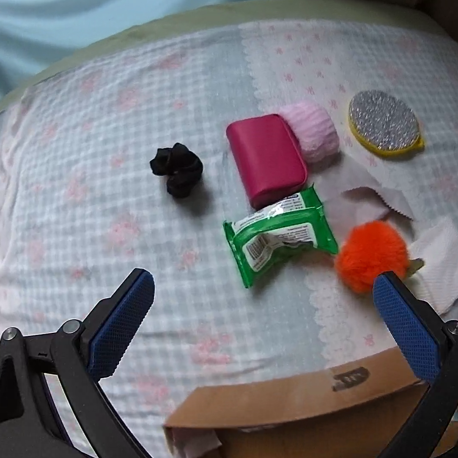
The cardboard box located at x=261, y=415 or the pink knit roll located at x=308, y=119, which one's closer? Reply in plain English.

Of the pink knit roll located at x=308, y=119 and the cardboard box located at x=261, y=415, the lower depth value goes to the cardboard box.

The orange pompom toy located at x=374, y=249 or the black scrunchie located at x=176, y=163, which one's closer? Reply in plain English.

Of the black scrunchie located at x=176, y=163 and the orange pompom toy located at x=374, y=249, the lower depth value goes to the orange pompom toy.

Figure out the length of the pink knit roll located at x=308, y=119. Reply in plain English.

The longest side of the pink knit roll located at x=308, y=119 is approximately 7.5 cm.

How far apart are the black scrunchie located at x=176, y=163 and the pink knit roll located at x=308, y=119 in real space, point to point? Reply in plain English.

The black scrunchie located at x=176, y=163 and the pink knit roll located at x=308, y=119 sit about 15.5 cm from each other.

